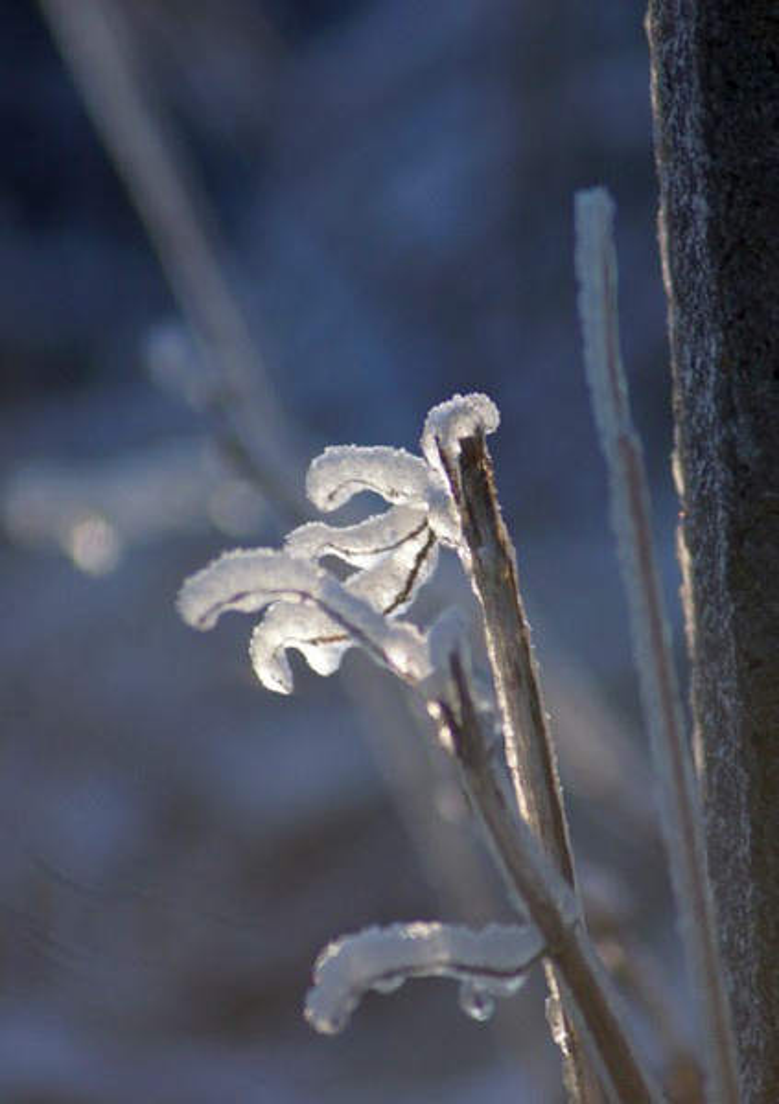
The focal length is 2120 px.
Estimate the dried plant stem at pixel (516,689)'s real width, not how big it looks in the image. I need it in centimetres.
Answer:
0.5 cm
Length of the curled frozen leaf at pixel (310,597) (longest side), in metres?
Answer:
0.029 m
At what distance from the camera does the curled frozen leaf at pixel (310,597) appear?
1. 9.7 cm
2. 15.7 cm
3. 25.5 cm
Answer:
3
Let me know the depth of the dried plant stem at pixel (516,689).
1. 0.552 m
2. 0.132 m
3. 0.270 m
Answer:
3
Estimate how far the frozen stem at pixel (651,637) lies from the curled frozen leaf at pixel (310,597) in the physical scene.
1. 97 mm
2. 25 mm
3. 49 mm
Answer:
3
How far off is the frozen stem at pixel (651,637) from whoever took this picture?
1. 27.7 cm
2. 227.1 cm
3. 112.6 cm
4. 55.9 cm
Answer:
1
